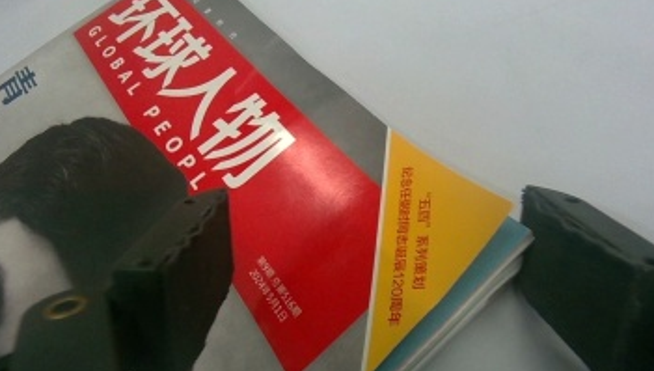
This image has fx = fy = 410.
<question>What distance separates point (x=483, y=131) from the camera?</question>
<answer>12.1 cm</answer>
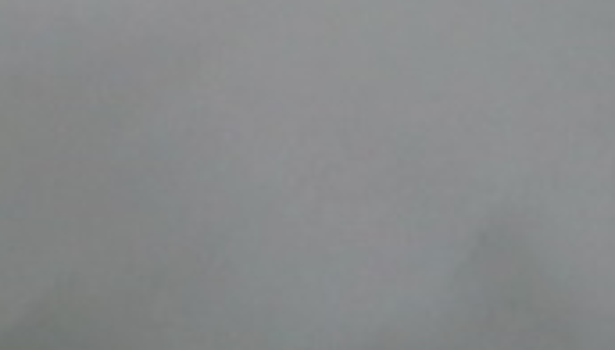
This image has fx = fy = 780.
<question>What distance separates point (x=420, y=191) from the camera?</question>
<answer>13.4 cm</answer>
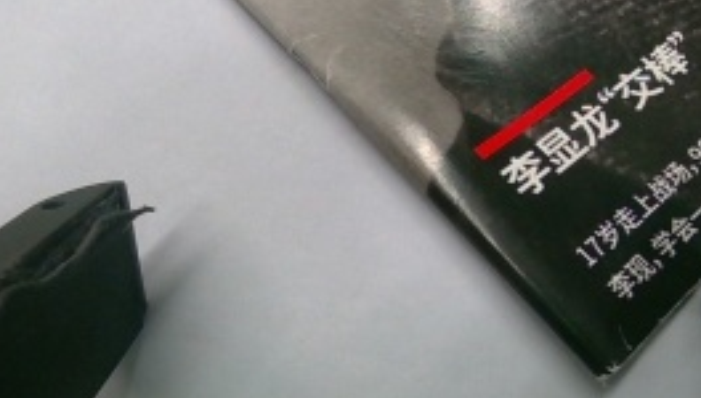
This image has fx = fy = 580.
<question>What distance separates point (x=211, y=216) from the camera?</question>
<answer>10.8 cm</answer>
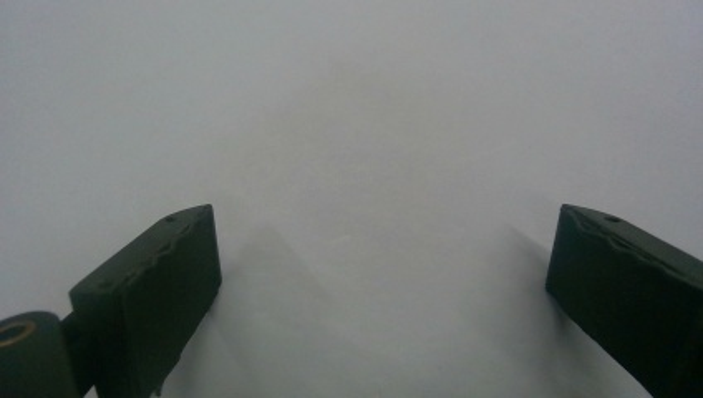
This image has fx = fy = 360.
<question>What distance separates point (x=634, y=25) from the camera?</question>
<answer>14.4 cm</answer>
